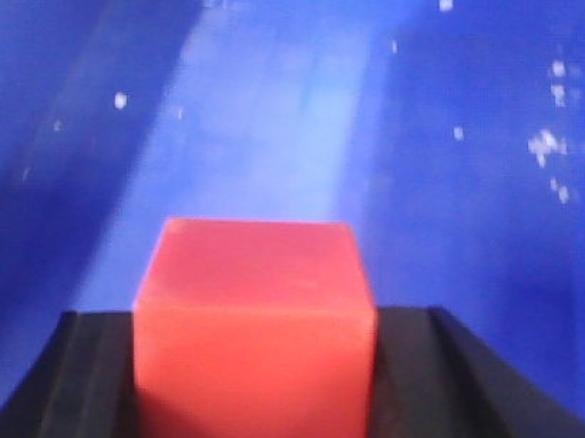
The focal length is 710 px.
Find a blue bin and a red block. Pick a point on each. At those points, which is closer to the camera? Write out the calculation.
Blue bin: pixel (61, 49), depth ≈ 42.9 cm
Red block: pixel (255, 314), depth ≈ 9.7 cm
Compare the depths: 9.7 < 42.9
Closer: red block
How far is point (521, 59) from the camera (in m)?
0.439
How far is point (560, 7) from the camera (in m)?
0.420
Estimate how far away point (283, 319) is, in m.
0.097
